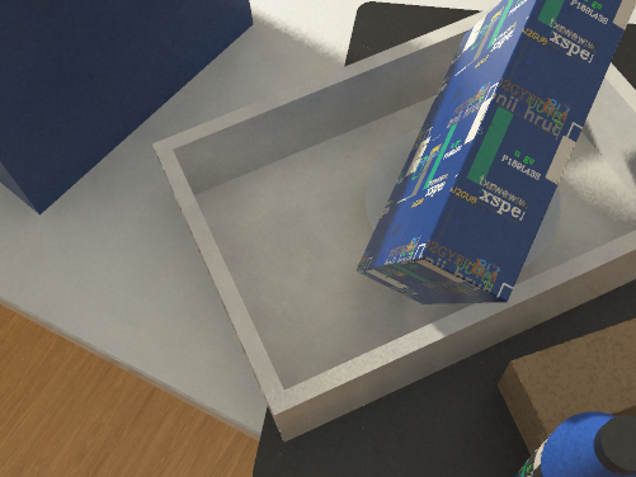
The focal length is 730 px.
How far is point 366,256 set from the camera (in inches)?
22.63

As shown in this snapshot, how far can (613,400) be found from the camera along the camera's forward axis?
1.658 ft

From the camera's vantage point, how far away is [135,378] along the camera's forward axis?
1.287 meters

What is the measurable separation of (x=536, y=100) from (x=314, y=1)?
394mm

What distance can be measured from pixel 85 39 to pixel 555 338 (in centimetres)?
45.7

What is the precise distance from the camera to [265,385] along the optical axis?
50.5cm

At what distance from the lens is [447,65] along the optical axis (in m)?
0.688

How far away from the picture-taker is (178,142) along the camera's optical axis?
615mm

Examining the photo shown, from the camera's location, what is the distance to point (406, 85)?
2.247 feet

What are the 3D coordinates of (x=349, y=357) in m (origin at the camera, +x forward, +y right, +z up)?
(0.588, 0.026, -0.097)

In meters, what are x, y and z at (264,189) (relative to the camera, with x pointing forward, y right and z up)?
(0.674, -0.049, 0.045)

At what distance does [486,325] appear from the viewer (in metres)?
0.537

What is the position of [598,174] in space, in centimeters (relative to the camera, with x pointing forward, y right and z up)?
(66.3, 25.1, 5.7)

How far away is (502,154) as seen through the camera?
1.505ft
